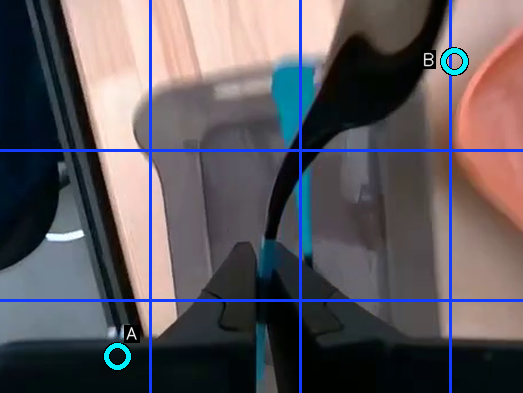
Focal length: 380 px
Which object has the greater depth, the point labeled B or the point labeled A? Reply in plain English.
Between the point labeled B and the point labeled A, the more distant from the lens is the point labeled B.
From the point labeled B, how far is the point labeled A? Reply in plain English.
As the crow flies, the point labeled B to the point labeled A is 26 cm.
